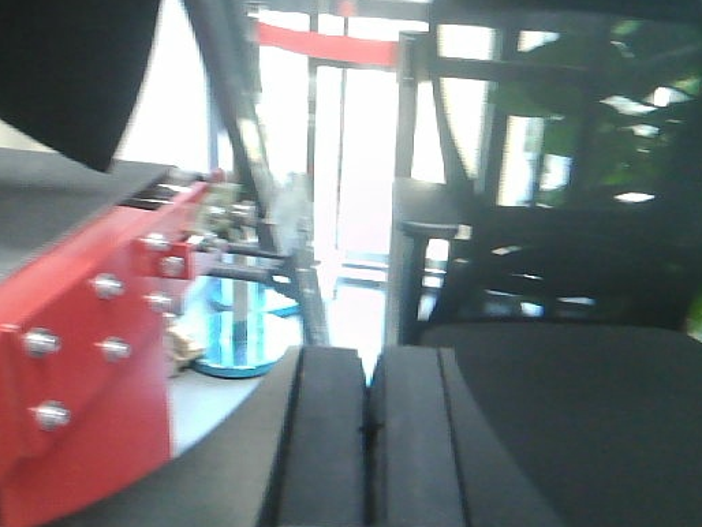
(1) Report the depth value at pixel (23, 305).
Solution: About 434 millimeters.
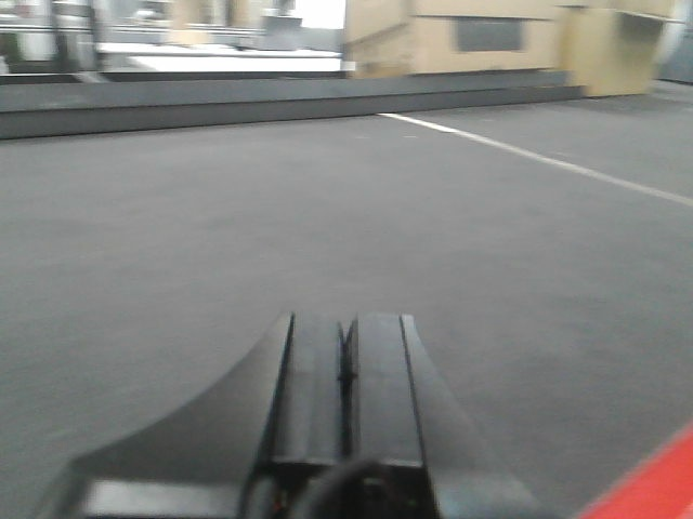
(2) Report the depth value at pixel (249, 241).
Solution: About 553 millimeters.
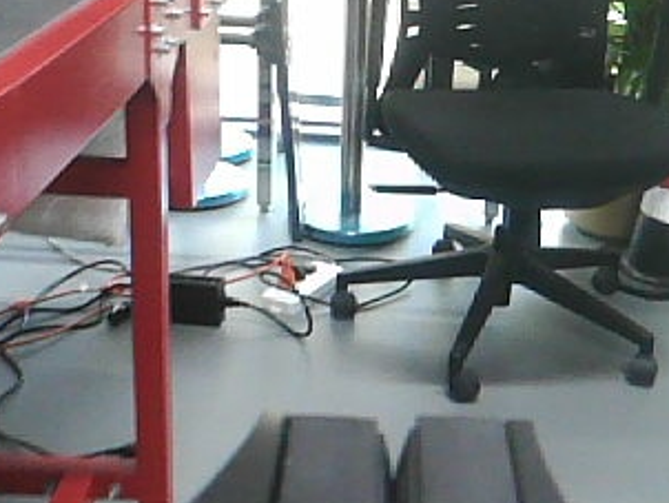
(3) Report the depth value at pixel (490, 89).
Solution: About 2161 millimeters.
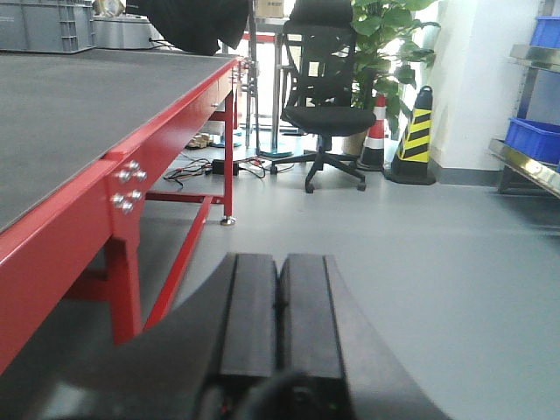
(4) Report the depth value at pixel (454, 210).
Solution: About 2464 millimeters.
